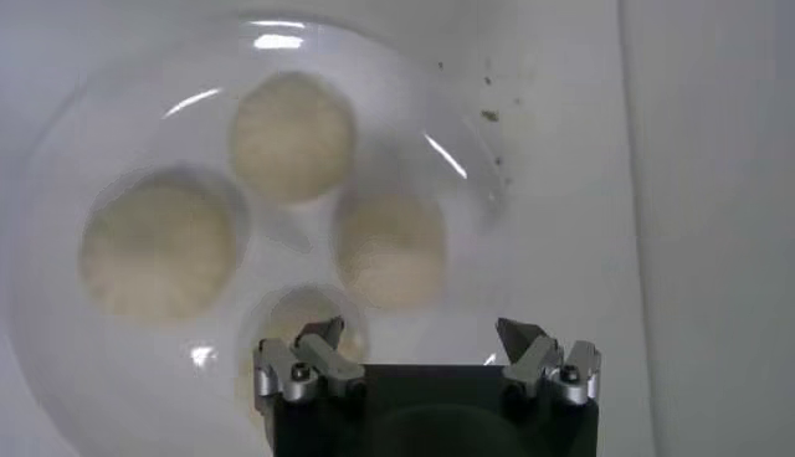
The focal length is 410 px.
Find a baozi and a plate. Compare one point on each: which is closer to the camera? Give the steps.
Baozi: pixel (295, 135), depth ~ 27.7 cm
Plate: pixel (75, 149), depth ~ 23.2 cm
Depths: 23.2 < 27.7
Closer: plate
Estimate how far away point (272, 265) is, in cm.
27.3
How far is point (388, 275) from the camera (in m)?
0.295
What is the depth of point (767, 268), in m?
0.393
